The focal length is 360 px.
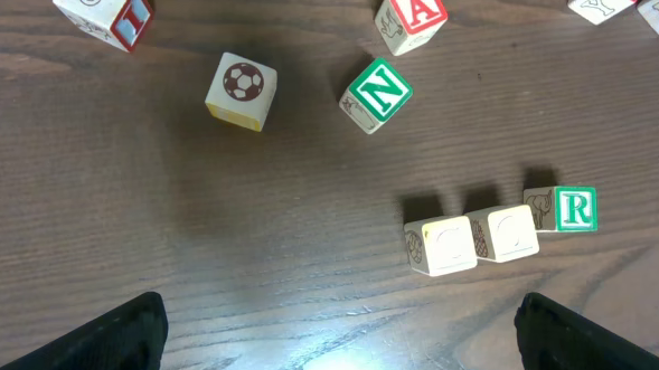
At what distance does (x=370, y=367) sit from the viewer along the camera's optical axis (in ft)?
0.73

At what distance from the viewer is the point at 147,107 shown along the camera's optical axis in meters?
0.22

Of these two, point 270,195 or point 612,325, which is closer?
point 270,195

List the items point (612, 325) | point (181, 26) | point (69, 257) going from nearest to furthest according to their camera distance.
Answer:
point (69, 257) → point (181, 26) → point (612, 325)

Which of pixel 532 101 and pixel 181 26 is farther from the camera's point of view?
pixel 532 101

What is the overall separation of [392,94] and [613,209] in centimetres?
19.2

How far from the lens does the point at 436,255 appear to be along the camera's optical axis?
0.665ft

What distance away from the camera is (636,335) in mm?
251

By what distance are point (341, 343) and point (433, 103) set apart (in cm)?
16.6

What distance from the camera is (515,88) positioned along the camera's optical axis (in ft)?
0.83

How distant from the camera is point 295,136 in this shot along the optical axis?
22.8 cm

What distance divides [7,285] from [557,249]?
13.22 inches

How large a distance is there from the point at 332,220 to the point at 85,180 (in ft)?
0.47

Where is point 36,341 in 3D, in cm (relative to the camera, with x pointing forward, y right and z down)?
(19.6, -15.7, 8.4)

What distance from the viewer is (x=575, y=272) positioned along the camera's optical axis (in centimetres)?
24.8

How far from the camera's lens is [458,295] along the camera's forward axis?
23.4 cm

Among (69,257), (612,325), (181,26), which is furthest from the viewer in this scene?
(612,325)

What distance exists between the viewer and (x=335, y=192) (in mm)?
228

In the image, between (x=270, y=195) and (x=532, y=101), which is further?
(x=532, y=101)

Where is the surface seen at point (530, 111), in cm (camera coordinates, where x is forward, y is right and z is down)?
(25.5, 14.4, -5.3)

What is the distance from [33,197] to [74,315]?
2.73 inches

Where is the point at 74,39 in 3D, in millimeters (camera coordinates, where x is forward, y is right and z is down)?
(214, -149, -85)

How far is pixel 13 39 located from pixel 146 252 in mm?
142
